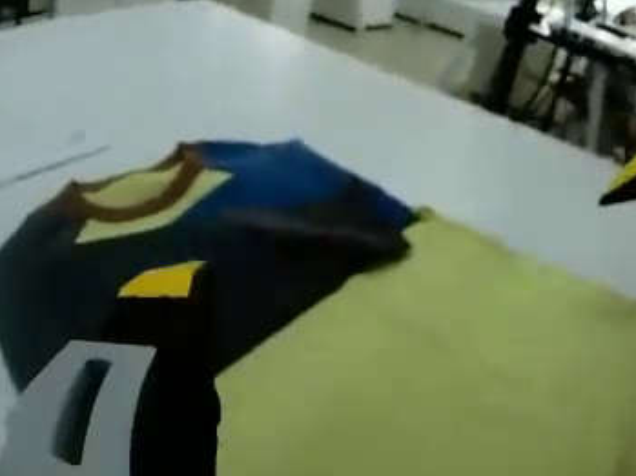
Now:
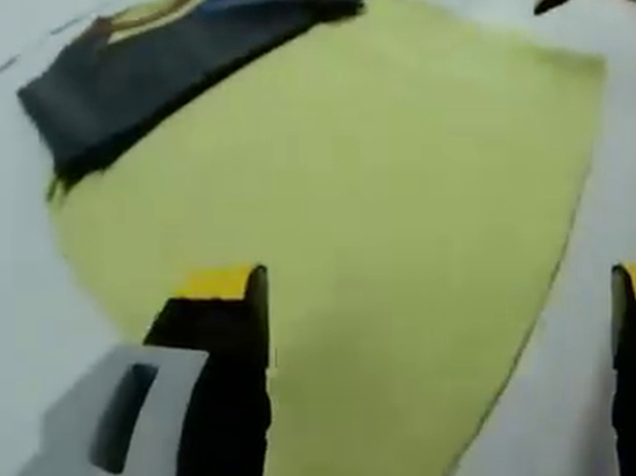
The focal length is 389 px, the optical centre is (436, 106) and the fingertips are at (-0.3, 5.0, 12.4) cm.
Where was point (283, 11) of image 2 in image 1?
[309, 251]
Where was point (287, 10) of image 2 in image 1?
[313, 249]
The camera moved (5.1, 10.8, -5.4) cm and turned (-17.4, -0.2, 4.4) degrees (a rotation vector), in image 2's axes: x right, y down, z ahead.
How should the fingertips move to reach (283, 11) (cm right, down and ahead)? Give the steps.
Match in image 1: (309, 251)
Lens distortion: too large to triangulate
Depth ≈ 31.1 cm
Right of the camera ≈ -13.2 cm
Down from the camera ≈ -8.2 cm
Offset = (right, down, depth) - fingertips = (-13.2, -8.2, 31.1) - (-0.3, 5.0, 12.4) = (-12.9, -13.2, 18.7) cm
Between the fingers? no
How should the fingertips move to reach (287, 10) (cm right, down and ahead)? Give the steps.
Match in image 1: (313, 249)
Lens distortion: too large to triangulate
Depth ≈ 31.3 cm
Right of the camera ≈ -13.0 cm
Down from the camera ≈ -8.4 cm
Offset = (right, down, depth) - fingertips = (-13.0, -8.4, 31.3) - (-0.3, 5.0, 12.4) = (-12.7, -13.4, 18.9) cm
Between the fingers? no
